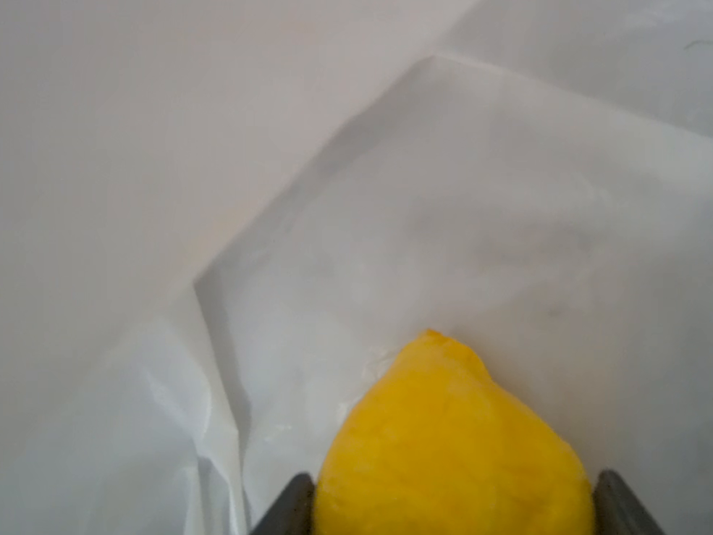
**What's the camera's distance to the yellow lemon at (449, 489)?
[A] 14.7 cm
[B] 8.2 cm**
B

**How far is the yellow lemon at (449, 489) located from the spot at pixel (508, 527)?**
1.1 cm

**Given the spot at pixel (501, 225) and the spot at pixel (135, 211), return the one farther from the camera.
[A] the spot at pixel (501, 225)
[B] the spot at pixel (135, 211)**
B

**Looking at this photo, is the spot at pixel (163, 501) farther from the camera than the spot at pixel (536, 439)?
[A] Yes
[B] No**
A

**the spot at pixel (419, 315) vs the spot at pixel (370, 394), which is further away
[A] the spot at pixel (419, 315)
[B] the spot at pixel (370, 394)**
A

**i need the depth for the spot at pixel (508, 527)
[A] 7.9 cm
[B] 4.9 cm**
A

